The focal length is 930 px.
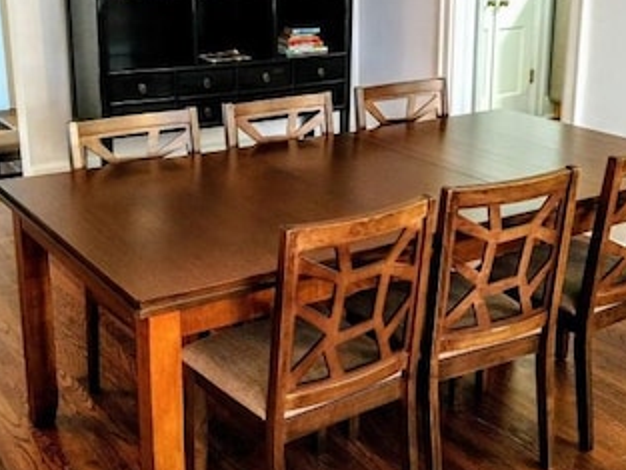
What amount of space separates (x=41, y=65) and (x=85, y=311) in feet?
6.40

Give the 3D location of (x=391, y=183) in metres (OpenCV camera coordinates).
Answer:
(0.22, -0.15, 2.66)

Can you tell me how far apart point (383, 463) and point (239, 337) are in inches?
24.2

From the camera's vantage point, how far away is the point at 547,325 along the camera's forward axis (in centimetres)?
250

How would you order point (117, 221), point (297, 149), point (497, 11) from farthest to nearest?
1. point (497, 11)
2. point (297, 149)
3. point (117, 221)

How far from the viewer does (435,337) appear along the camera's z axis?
2.32 m

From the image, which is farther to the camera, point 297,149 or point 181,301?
point 297,149

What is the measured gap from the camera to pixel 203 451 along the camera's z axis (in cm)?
251

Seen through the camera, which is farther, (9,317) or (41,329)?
(9,317)

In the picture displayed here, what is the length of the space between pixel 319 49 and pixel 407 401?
328 centimetres

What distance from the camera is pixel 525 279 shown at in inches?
93.9

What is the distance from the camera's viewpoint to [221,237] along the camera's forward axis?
89.2 inches

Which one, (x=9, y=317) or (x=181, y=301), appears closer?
(x=181, y=301)

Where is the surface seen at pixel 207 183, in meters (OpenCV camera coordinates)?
(-0.30, -0.15, 2.69)

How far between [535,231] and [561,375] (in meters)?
1.04

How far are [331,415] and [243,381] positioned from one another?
22 cm

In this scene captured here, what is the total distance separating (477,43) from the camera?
16.9 feet

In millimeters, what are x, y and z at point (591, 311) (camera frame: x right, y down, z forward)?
(778, 212, 2586)

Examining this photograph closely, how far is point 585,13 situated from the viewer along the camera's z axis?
13.5 feet

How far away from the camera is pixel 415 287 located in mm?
2175

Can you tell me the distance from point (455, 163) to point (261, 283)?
1047mm

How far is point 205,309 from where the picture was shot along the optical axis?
2053 mm

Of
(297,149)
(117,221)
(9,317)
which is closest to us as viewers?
(117,221)
